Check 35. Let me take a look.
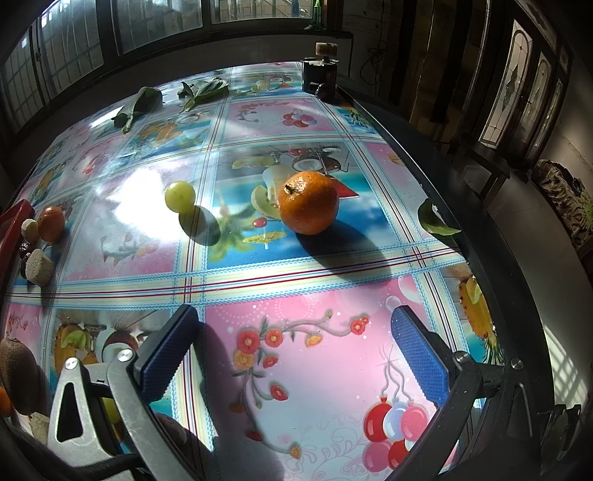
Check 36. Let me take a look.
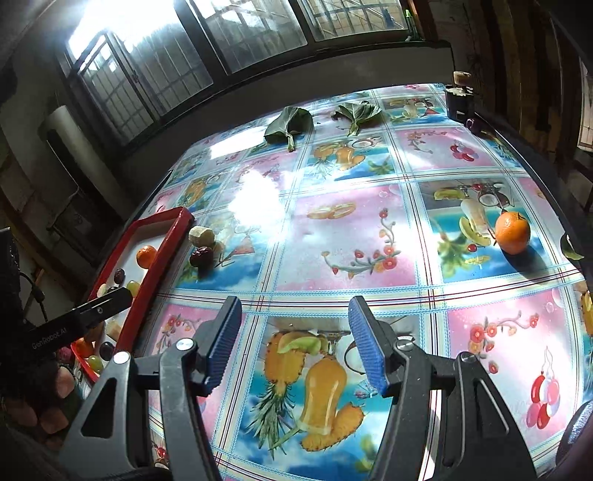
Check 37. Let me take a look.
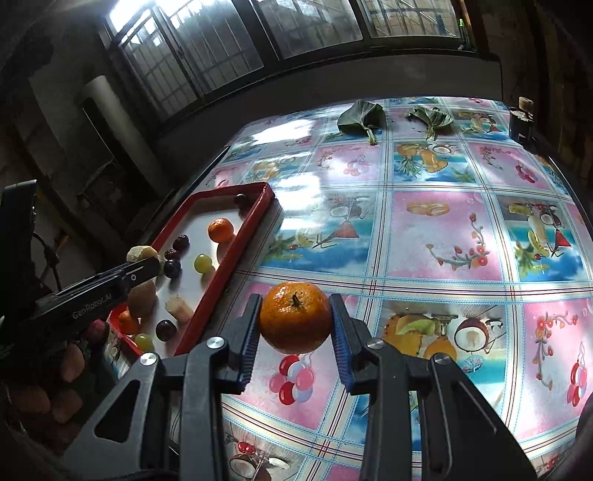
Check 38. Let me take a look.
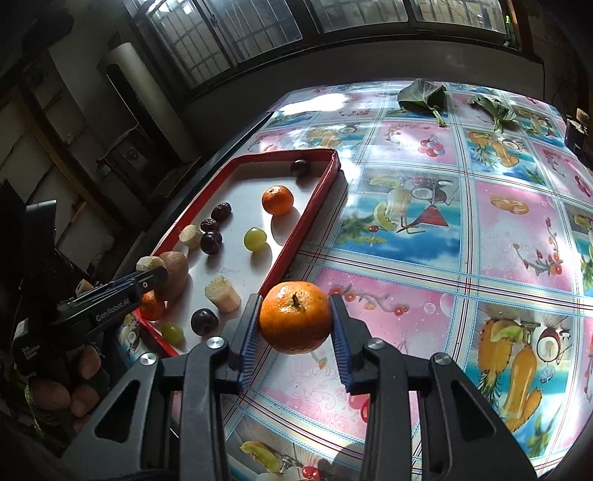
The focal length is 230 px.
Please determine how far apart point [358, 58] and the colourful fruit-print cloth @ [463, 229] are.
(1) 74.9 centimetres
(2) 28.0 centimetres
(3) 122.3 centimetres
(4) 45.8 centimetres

(3)

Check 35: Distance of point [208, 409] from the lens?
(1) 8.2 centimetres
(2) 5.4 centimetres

(1)

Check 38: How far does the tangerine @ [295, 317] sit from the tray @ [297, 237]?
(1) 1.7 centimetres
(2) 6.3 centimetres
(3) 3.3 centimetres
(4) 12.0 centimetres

(4)

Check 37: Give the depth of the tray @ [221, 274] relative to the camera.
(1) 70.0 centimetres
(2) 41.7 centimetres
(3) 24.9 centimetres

(3)

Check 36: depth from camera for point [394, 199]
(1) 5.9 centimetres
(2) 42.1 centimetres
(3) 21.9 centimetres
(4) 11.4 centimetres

(3)

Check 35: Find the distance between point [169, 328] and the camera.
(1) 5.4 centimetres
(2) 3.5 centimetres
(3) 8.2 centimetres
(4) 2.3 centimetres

(3)

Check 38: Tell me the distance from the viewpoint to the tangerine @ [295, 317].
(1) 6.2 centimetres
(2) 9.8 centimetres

(2)

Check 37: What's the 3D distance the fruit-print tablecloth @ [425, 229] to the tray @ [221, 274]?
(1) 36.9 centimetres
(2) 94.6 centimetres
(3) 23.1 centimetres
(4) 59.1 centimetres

(3)

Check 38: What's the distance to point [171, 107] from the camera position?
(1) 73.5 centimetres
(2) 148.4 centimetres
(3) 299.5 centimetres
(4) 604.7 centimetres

(2)

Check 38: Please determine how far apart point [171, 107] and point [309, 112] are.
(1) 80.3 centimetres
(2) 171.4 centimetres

(2)

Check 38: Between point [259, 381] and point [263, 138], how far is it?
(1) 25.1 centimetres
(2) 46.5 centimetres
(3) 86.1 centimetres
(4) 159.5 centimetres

(2)

